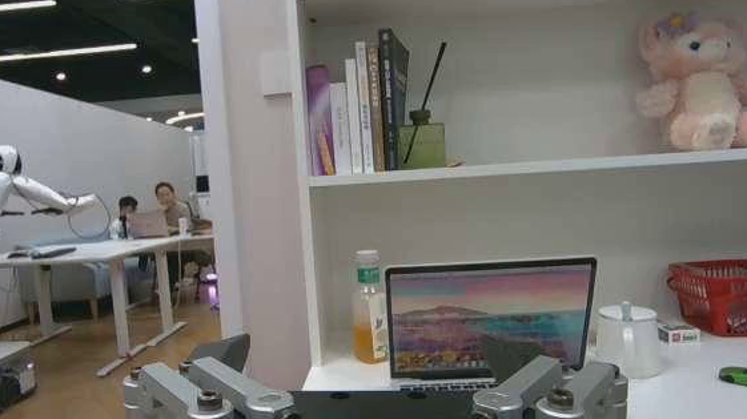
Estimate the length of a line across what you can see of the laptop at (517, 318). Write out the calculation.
Actual size ≈ 29.7 cm
Edge pixels: (390, 326), (590, 315)
Apparent size = sqrt((590 - 390)^2 + (326 - 315)^2) = 200 px
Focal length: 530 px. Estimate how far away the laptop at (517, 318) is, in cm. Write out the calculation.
Distance from the camera = focal length * actual size / apparent size = 530 * 29.7 / 200 = 78.7 cm
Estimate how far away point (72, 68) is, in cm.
620.8
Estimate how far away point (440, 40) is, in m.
1.114
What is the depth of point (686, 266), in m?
1.101
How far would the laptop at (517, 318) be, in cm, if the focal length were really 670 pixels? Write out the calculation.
Distance from the camera = focal length * actual size / apparent size = 670 * 29.7 / 200 = 99.5 cm
